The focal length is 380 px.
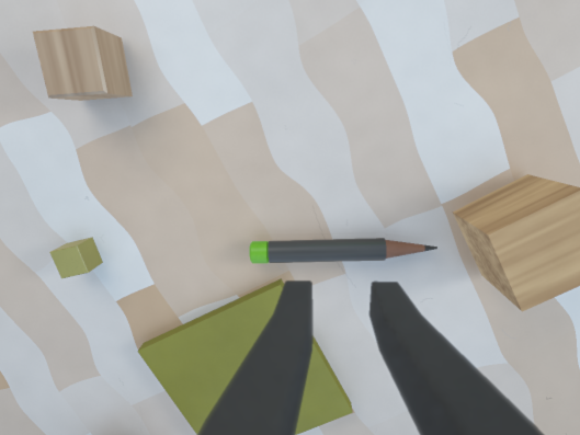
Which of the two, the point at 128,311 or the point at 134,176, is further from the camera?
the point at 128,311

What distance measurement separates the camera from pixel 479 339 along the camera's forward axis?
0.228m

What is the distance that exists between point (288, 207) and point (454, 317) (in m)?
0.120

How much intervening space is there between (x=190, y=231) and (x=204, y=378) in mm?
92

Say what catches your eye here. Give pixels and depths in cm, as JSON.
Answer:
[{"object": "cube", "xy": [82, 64], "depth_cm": 17.2}, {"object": "tile", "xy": [218, 353], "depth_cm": 22.8}, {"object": "block", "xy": [534, 239], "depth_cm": 16.7}, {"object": "marker", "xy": [331, 250], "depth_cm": 20.5}]

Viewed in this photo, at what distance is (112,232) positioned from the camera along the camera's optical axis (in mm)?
221

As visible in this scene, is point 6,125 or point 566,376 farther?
point 566,376

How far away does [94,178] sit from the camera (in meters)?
0.213

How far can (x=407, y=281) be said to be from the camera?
220 mm

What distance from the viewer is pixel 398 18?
18.7cm

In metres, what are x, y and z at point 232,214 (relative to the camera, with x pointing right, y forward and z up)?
(-0.032, 0.215, 0.002)

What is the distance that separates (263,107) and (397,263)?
0.376 ft

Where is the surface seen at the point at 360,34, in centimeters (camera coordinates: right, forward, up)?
(3.5, 18.9, 9.0)

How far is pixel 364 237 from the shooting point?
8.46 inches

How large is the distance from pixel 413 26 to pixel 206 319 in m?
0.192

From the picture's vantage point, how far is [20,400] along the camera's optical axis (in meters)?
0.254

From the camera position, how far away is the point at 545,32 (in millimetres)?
185
